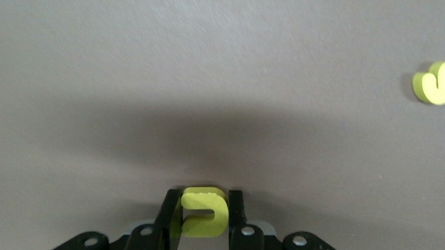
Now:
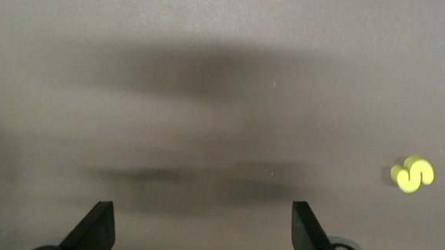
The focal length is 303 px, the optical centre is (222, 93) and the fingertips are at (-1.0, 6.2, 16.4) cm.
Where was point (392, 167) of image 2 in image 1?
[413, 75]
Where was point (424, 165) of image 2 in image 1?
out of view
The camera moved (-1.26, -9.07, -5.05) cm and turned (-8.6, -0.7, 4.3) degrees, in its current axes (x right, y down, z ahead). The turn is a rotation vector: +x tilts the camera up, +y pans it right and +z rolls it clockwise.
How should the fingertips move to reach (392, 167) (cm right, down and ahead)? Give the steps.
Match in image 1: (413, 75)
Lens distortion: small
Corrected for the turn = (413, 75) rotated by (8.6, 0.7, -4.3) degrees = (419, 13)
Shift in y = 13 - 167 = -154 px
Pixels from centre = 13 - 93 = -80 px
Depth = (focal length * move down - pixels from centre * move ahead) / shift = (303 * (-9.07) - (-80) * (-5.05)) / (-154) = (-2748.21 - 404) / (-154) = -3152.21 / (-154) = 20.5 cm
Right of the camera = (x - centre x) * depth / focal length = (392 - 222) * 20.5 / 303 = 11.5 cm
Down from the camera = (y - centre y) * depth / focal length = (167 - 93) * 20.5 / 303 = 5.0 cm
Offset = (right, down, depth) - fingertips = (11.5, 5.0, 20.5) - (-1.0, 6.2, 16.4) = (12.5, -1.2, 4.1) cm
Is that point where the fingertips would close? no
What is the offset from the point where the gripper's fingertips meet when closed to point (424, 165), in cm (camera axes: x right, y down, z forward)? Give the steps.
Match in image 1: out of view, so can't triangulate
Estimated depth ≈ 20.1 cm
Right of the camera = (x - centre x) * depth / focal length = (424 - 222) * 20.1 / 303 = 13.4 cm
Down from the camera = (y - centre y) * depth / focal length = (165 - 93) * 20.1 / 303 = 4.8 cm
Offset = (right, down, depth) - fingertips = (13.4, 4.8, 20.1) - (-1.0, 6.2, 16.4) = (14.4, -1.4, 3.7) cm
Is that point where the fingertips would close? no
